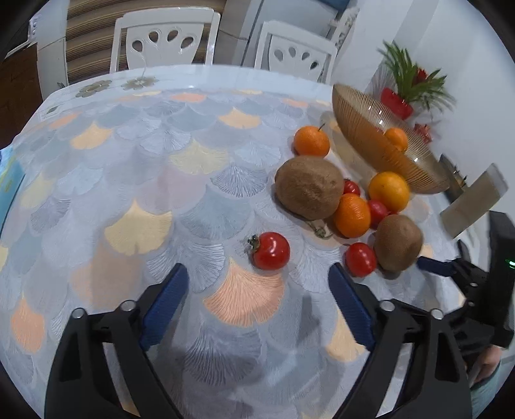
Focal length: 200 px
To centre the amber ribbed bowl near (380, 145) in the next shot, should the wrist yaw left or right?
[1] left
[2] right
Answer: 2
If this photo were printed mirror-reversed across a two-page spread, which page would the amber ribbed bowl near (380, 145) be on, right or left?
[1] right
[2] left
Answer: 2
